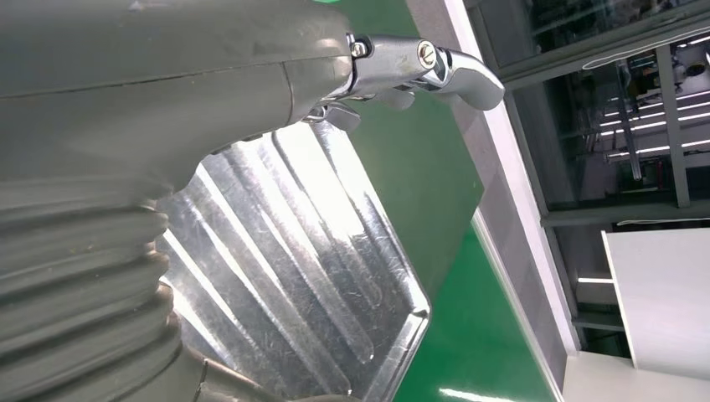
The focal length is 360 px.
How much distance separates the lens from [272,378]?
257 millimetres

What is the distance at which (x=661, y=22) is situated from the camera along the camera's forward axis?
2.220 metres

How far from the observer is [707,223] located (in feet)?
8.379

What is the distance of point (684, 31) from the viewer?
214.4 centimetres

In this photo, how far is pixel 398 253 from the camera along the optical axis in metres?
0.381

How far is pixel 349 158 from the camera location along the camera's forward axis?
0.341m

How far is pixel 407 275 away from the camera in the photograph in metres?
0.389
